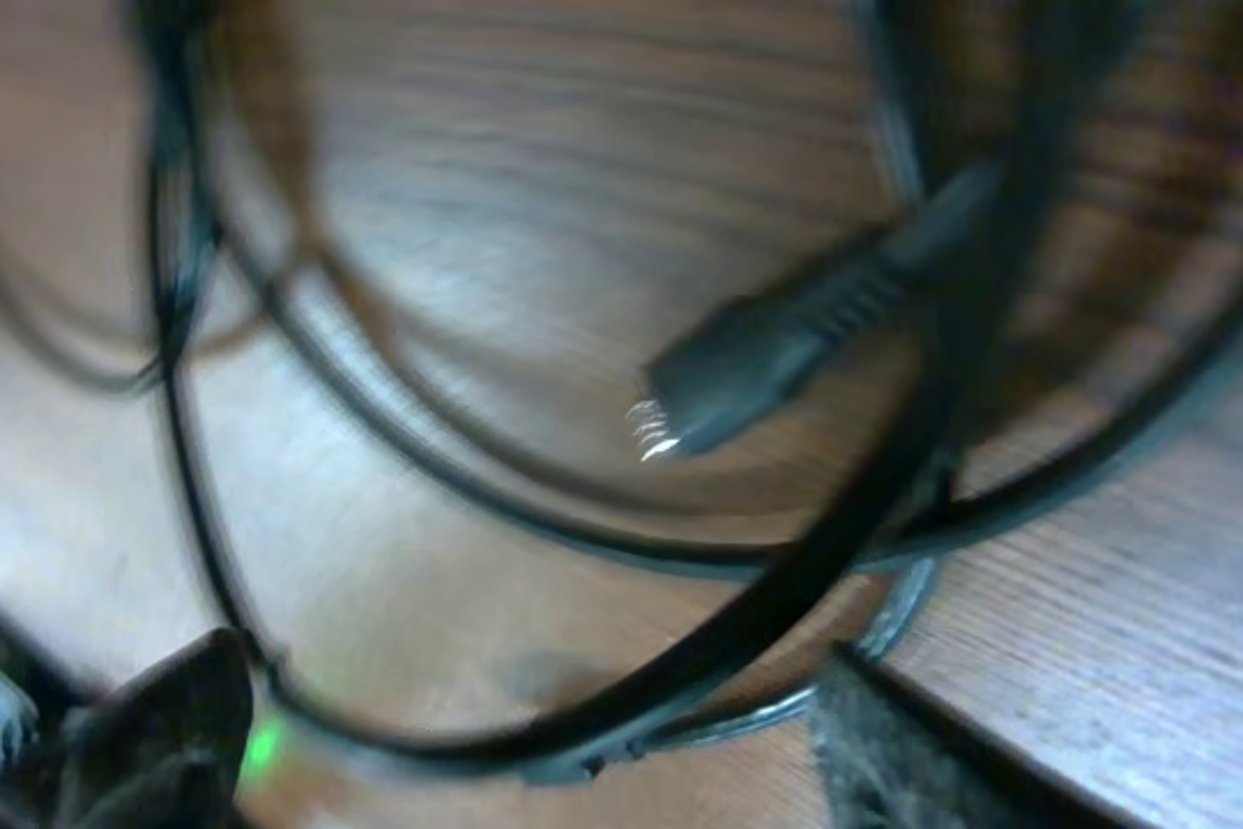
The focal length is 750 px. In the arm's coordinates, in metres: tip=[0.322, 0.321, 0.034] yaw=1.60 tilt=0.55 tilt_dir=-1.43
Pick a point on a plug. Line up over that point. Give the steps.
Plug: at (751, 358)
Going straight down, the gripper lands at: (675, 507)
Gap right in the image: about 0.010 m
Gap up in the image: about 0.032 m
Image right, in the arm's axes = (cos(yaw), sin(yaw)) = (cos(1.60), sin(1.60)) = (-0.029, 1.000)
Image up, in the arm's axes = (-sin(yaw), cos(yaw)) = (-1.000, -0.029)
Move = gap right * image right + gap up * image up = 0.010 * (-0.029, 1.000) + 0.032 * (-1.000, -0.029) = (-0.032, 0.009) m
Target = tip + move = (0.322, 0.321) + (-0.032, 0.009) = (0.290, 0.330) m
Distance to move = sqrt((-0.032)^2 + 0.009^2) = 0.033 m
Lined up to begin with (within 0.02 m)? 0.033 >= 0.02, so no
